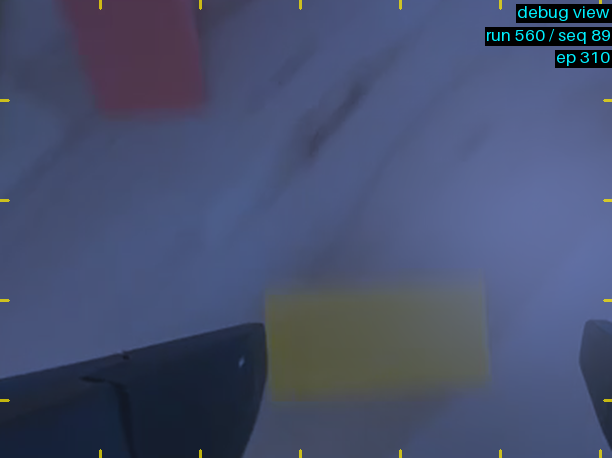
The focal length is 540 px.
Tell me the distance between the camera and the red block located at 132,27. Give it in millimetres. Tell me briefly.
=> The depth is 150 millimetres.
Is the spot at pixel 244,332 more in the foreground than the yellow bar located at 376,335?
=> yes
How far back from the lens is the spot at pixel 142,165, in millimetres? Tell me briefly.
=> The depth is 162 millimetres.
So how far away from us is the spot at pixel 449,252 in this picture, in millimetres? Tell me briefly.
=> Depth: 157 millimetres.
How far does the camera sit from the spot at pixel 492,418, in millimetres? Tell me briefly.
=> Close to 152 millimetres.
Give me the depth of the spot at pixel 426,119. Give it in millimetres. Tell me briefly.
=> The spot at pixel 426,119 sits about 161 millimetres away.
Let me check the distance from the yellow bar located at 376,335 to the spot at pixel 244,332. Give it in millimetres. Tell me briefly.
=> It comes to 52 millimetres.
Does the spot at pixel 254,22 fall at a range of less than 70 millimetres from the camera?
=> no
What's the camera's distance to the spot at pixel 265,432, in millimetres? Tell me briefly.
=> 154 millimetres from the camera.
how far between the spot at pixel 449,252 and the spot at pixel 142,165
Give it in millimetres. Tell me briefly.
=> Around 92 millimetres, point to point.
